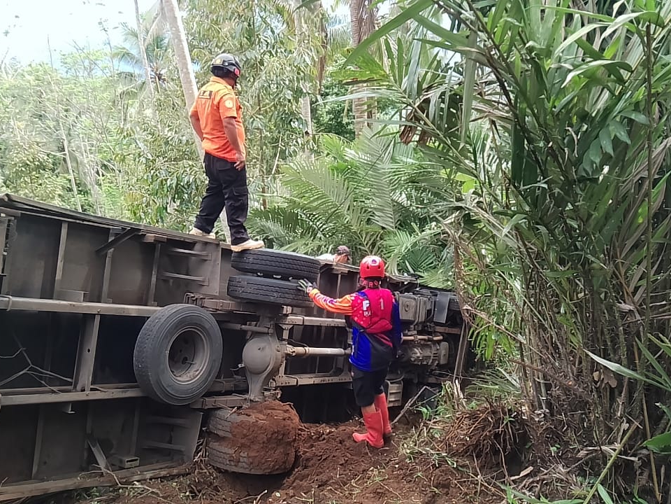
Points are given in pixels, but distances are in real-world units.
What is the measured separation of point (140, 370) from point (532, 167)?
3160 mm

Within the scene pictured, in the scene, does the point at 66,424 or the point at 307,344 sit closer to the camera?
the point at 66,424

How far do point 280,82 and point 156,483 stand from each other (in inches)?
303

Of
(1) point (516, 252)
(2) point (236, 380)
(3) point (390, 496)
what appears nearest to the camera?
(1) point (516, 252)

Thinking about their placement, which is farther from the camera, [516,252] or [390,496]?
[390,496]

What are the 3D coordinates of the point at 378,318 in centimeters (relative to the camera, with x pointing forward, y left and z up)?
(621, -40, -62)

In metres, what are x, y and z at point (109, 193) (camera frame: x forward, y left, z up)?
(25.68, 8.82, 2.27)

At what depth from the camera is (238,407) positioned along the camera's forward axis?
5.42m

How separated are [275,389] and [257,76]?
6811mm

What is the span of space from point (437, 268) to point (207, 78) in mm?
5969

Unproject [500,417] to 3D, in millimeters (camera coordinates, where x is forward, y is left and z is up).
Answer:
(4701, -1155, -1157)

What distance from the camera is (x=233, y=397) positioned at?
5.45 metres

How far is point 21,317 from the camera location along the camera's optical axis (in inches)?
177

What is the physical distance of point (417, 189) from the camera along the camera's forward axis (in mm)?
5172

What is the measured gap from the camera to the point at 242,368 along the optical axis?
5.84m

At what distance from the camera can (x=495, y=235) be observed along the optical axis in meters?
3.54

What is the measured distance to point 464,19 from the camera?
205 centimetres

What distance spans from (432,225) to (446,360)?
2.56m

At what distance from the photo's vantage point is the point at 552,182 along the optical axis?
2615mm

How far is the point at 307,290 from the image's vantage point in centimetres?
562

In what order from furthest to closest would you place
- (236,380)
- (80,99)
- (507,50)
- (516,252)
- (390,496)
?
1. (80,99)
2. (236,380)
3. (390,496)
4. (516,252)
5. (507,50)

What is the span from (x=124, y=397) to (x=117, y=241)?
3.74ft

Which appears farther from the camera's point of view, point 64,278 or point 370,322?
point 370,322
